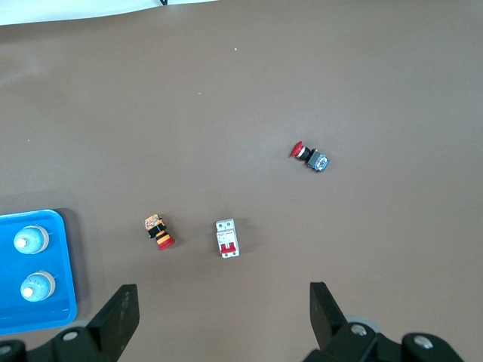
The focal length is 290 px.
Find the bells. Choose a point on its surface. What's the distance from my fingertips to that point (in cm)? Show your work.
Where the fingertips would meet: pixel (223, 288), depth ≈ 16.4 cm
Bells: pixel (30, 239), depth ≈ 62.6 cm
Forward = object depth - fingertip depth = 62.6 - 16.4 = 46.2 cm
Right of the fingertips ≈ -45.0 cm
Down from the fingertips ≈ 6.4 cm
Total distance = √(forward² + right² + down²) = √(46.2² + (-45.0)² + 6.4²) = 64.8 cm
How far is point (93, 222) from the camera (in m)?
0.66
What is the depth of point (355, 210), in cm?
65.3
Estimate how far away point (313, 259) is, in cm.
65.7
